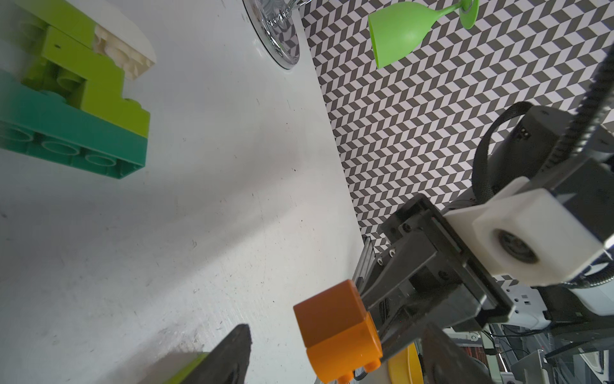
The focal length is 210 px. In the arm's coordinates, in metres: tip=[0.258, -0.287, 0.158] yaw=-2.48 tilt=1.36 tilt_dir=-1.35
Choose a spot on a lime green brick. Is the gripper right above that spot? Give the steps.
Lime green brick: at (88, 79)
Spot straight below the gripper: (144, 341)
Error right in the image ≈ -0.102 m
Error up in the image ≈ 0.111 m
Image right, in the arm's axes = (cos(yaw), sin(yaw)) = (cos(-2.48), sin(-2.48)) = (-0.789, -0.614)
Image up, in the arm's axes = (-sin(yaw), cos(yaw)) = (0.614, -0.789)
Move = error right * image right + error up * image up = -0.102 * (-0.789, -0.614) + 0.111 * (0.614, -0.789) = (0.149, -0.025) m
New position = tip + move = (0.258, -0.287) + (0.149, -0.025) = (0.407, -0.312) m
Distance to move = sqrt(0.149^2 + (-0.025)^2) = 0.151 m
Lined up (within 0.02 m)? 0.151 >= 0.02, so no
